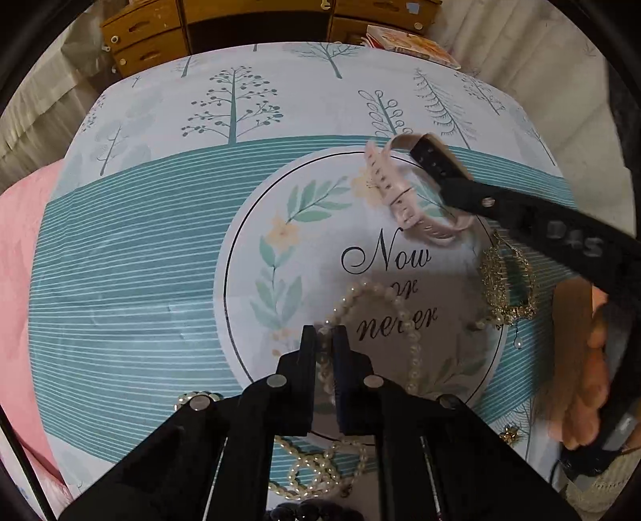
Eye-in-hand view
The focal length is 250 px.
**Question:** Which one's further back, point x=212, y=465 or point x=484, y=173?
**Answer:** point x=484, y=173

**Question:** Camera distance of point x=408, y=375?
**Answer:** around 127 mm

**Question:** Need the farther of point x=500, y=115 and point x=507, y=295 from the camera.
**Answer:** point x=500, y=115

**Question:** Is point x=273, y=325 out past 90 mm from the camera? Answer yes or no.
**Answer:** yes

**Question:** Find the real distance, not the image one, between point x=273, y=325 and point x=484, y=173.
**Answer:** around 215 mm

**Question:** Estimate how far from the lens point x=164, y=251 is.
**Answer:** around 130 mm

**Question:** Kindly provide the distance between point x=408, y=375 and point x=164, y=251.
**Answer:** around 164 mm

